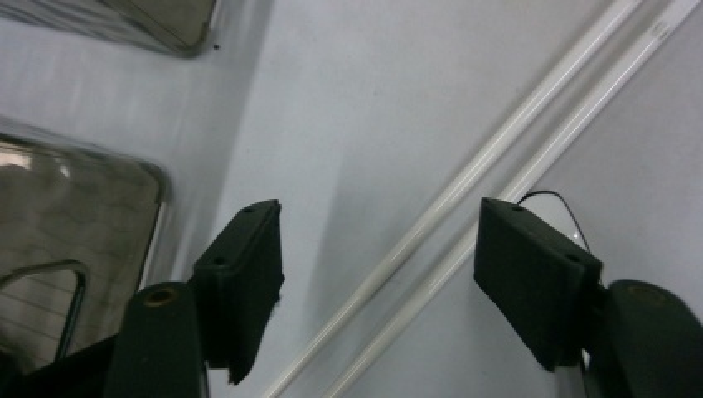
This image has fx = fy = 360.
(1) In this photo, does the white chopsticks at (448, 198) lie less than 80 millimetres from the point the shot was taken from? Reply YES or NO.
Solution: NO
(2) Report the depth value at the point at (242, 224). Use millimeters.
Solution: 84 millimetres
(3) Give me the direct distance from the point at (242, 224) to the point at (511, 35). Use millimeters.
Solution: 116 millimetres
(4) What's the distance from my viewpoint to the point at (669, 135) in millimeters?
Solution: 124 millimetres
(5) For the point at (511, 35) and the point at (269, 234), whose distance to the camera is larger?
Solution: the point at (511, 35)
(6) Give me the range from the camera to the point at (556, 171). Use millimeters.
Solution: 129 millimetres
